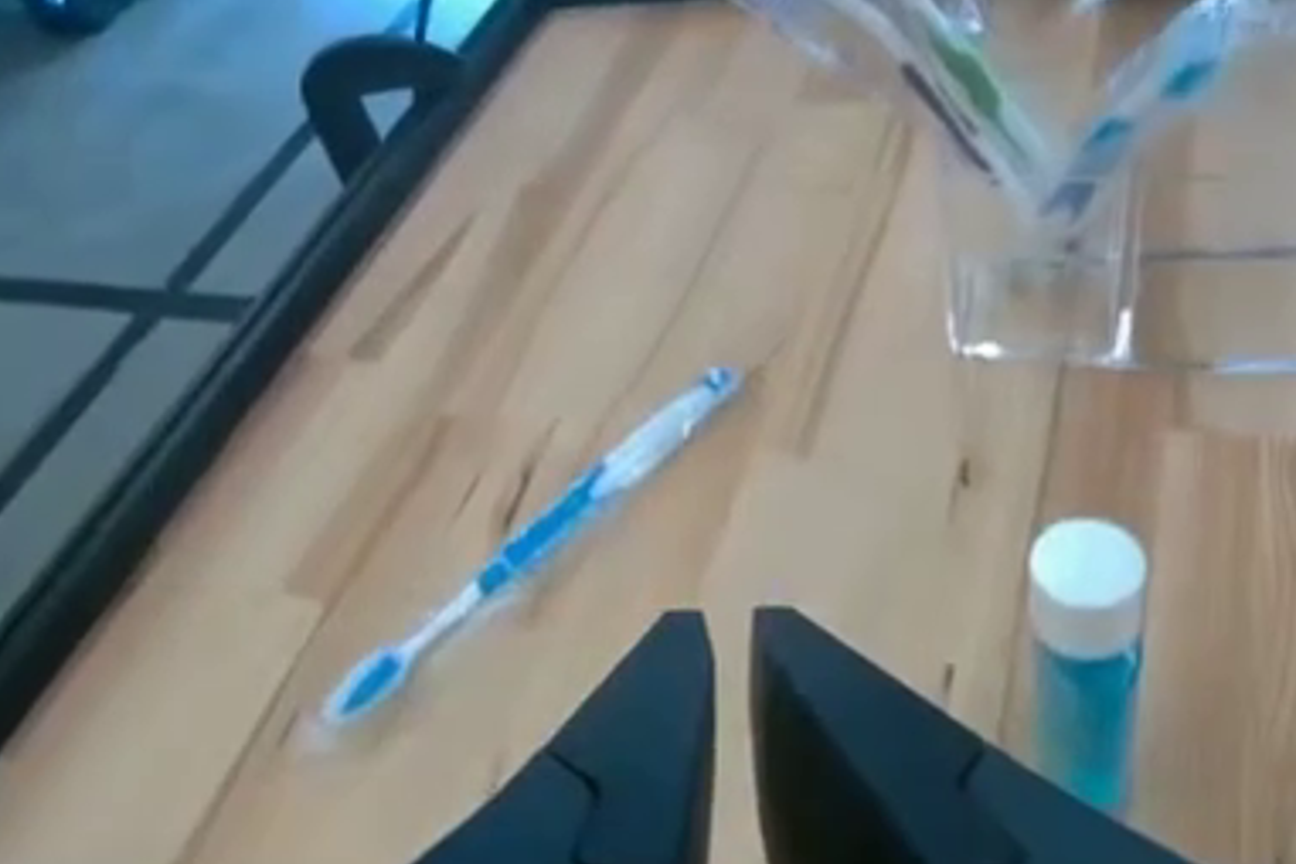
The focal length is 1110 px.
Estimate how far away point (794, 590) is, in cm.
34.6
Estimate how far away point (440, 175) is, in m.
0.57
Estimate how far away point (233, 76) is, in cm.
271.8
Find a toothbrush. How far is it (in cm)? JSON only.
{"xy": [665, 433], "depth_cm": 39.2}
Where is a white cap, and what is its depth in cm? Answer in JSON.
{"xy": [1086, 552], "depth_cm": 22.7}
